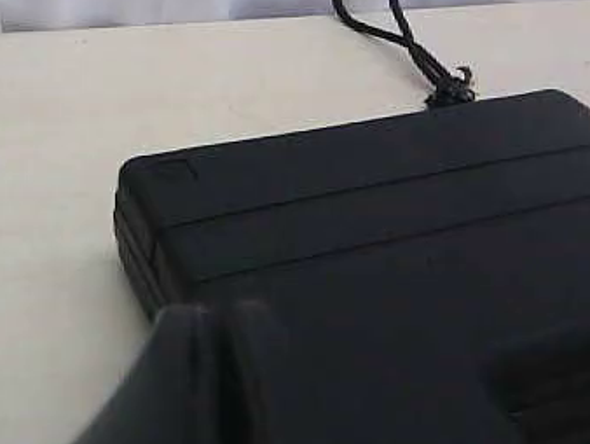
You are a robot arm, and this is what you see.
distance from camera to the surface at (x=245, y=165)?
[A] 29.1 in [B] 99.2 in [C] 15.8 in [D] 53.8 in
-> [C]
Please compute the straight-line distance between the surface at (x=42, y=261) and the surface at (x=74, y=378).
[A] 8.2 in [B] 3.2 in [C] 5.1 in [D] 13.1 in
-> [B]
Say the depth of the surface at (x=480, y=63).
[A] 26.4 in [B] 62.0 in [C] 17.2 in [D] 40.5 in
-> [A]
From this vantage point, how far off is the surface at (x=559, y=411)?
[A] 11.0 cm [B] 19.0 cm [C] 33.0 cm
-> [C]
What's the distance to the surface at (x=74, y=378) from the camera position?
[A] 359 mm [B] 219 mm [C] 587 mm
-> [A]
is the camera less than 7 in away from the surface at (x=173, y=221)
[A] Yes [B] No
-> [B]
